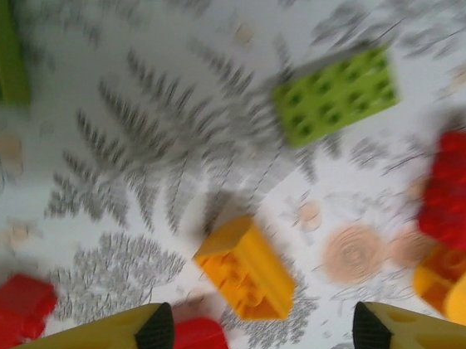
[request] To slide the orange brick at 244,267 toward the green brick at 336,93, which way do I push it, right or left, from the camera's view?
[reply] right
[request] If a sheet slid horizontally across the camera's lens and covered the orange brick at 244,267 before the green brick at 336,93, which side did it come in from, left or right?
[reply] left
